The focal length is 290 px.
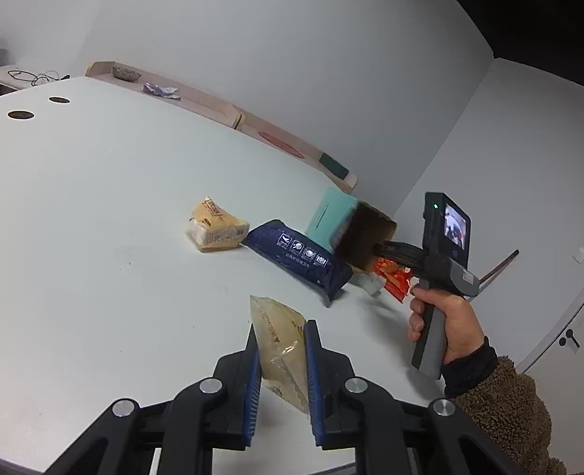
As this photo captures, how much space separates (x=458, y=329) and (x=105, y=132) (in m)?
0.648

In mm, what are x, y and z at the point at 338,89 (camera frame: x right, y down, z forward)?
(314, -990, 1732)

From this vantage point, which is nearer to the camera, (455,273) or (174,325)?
(174,325)

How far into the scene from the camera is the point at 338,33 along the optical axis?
1.497 m

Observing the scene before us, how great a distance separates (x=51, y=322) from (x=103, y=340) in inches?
1.59

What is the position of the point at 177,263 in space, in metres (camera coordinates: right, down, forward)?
(-0.112, 0.025, 0.265)

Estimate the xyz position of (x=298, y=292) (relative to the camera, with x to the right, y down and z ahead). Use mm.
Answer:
(8, 66, 345)

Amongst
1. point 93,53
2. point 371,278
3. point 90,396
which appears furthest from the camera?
point 93,53

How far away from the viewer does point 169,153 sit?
1.704 feet

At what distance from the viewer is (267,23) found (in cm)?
135.1

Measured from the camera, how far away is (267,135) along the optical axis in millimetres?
1681

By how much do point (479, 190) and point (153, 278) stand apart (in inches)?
90.43

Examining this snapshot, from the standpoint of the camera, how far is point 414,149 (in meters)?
2.184

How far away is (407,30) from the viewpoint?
1.570 meters

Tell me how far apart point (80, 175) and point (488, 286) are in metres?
2.133

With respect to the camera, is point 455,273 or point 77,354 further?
point 455,273

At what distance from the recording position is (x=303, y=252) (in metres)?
0.358

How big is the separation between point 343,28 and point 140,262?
75.58 inches

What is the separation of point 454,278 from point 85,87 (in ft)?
3.516

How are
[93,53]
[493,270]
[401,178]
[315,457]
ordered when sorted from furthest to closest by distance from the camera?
[401,178], [493,270], [93,53], [315,457]

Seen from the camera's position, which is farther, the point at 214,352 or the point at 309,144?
the point at 309,144

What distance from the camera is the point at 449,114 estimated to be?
6.817ft

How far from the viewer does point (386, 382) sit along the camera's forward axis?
0.278 meters
